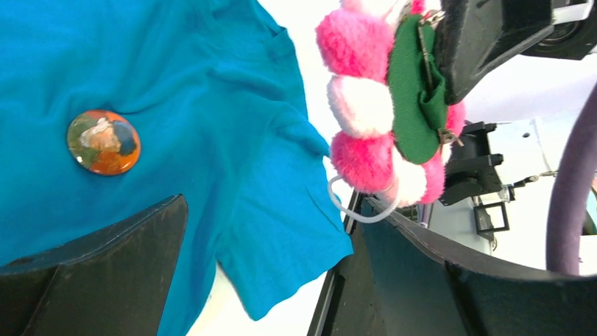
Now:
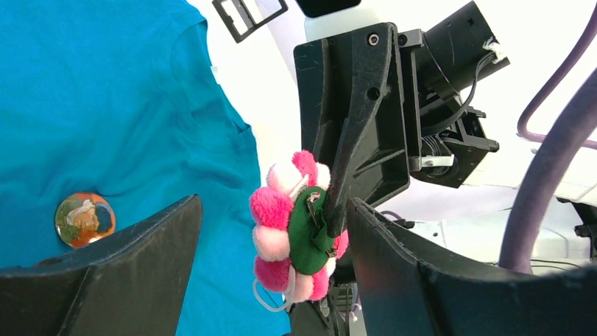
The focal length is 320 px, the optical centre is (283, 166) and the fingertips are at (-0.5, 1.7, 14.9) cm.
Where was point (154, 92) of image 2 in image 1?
out of view
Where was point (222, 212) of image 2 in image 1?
[264, 127]
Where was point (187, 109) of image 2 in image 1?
[206, 8]
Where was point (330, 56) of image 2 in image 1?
out of view
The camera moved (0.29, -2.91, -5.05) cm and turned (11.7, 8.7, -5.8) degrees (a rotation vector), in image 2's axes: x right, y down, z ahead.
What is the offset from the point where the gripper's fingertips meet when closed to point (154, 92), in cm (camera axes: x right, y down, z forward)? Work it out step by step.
Match in image 1: out of view, so can't triangulate
Depth ≈ 31.9 cm
Right of the camera = (x - centre x) * depth / focal length = (154 - 283) * 31.9 / 320 = -12.9 cm
Down from the camera = (y - centre y) * depth / focal length = (92 - 166) * 31.9 / 320 = -7.4 cm
Offset = (right, down, depth) - fingertips = (-12.9, -7.4, 31.9) - (-0.5, 1.7, 14.9) = (-12.4, -9.1, 17.0) cm
If I closed now, would that point be between the fingertips? no
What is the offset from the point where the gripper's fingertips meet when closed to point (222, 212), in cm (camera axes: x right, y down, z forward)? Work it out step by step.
Match in image 1: (264, 127)
Lens distortion: small
Corrected for the turn = (264, 127) rotated by (-11.7, -8.7, 5.8) degrees = (215, 188)
Shift in y = 188 - 212 = -24 px
Pixels from centre = 188 - 166 = 22 px
Depth = (focal length * move down - pixels from centre * move ahead) / shift = (320 * (-2.91) - 22 * (-5.05)) / (-24) = (-931.2 - (-111.1)) / (-24) = -820.1 / (-24) = 34.2 cm
Right of the camera = (x - centre x) * depth / focal length = (222 - 283) * 34.2 / 320 = -6.5 cm
Down from the camera = (y - centre y) * depth / focal length = (212 - 166) * 34.2 / 320 = 4.9 cm
Offset = (right, down, depth) - fingertips = (-6.5, 4.9, 34.2) - (-0.5, 1.7, 14.9) = (-6.0, 3.2, 19.3) cm
If I closed now, would that point be between the fingertips? no
